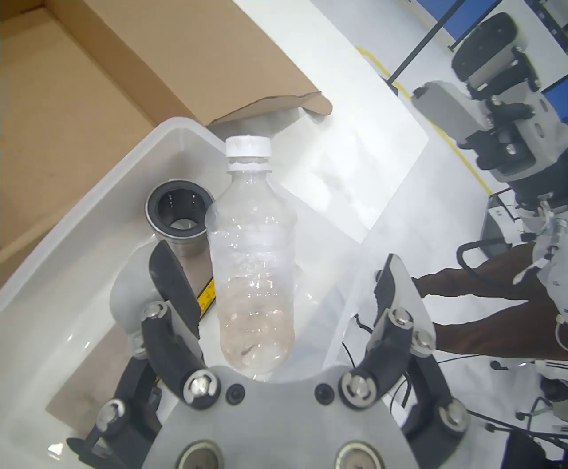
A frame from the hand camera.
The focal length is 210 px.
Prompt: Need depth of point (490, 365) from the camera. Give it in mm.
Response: 1376 mm

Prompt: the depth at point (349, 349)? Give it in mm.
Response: 1042 mm

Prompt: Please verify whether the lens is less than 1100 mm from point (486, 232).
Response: nope

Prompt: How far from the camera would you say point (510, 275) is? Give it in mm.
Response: 680 mm

